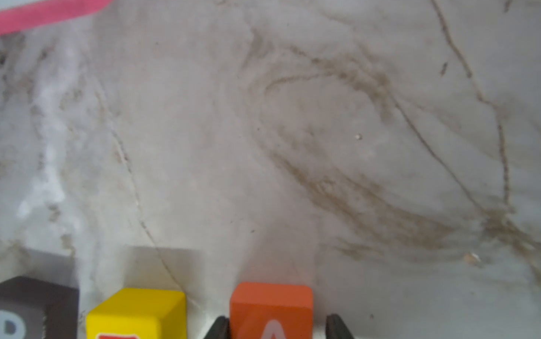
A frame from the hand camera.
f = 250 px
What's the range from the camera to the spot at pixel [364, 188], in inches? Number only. 3.6
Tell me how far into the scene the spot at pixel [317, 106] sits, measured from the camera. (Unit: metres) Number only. 0.094
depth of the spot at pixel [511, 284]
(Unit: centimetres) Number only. 8.6
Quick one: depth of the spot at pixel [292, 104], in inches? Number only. 3.8
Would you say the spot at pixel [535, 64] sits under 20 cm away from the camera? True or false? true
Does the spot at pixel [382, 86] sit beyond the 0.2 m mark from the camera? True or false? false
